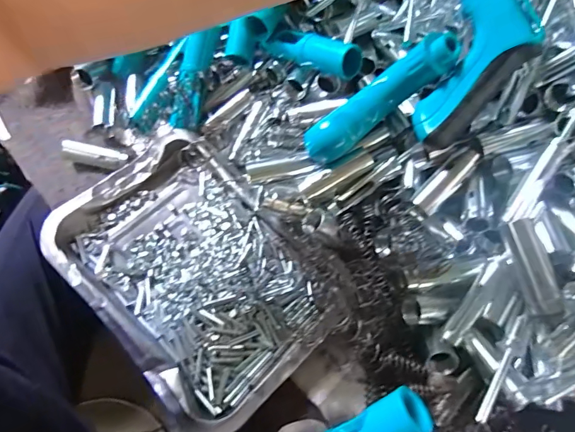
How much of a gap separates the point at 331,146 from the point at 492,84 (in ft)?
0.436

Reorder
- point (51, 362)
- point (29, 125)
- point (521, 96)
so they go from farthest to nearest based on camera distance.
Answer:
1. point (51, 362)
2. point (29, 125)
3. point (521, 96)

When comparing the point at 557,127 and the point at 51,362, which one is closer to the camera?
the point at 557,127

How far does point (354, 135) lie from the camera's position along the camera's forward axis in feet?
1.144

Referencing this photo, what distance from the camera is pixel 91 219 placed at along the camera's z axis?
40.4 cm

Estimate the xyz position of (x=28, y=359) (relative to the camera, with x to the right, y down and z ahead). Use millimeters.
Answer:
(-334, 185, 539)

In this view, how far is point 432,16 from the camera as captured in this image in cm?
35.9

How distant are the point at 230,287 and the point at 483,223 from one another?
231 millimetres

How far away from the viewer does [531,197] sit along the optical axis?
0.327 metres

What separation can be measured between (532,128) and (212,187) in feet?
1.003

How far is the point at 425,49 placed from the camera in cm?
30.8

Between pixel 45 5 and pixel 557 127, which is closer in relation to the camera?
pixel 45 5

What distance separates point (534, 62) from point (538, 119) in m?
0.050

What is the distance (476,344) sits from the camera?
310 millimetres

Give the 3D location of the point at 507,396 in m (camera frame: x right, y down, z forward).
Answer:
(0.158, 0.130, 0.290)

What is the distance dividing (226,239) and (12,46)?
23.1cm

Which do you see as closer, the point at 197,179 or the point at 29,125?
the point at 197,179

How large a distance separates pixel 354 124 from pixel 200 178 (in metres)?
0.174

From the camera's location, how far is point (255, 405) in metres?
0.323

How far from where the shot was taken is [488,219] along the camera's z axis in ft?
1.092

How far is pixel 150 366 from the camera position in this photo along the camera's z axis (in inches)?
13.68

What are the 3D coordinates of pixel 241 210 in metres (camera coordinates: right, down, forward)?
(-0.046, -0.005, 0.413)

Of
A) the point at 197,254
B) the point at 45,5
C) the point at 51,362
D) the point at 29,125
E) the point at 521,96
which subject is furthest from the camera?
the point at 51,362
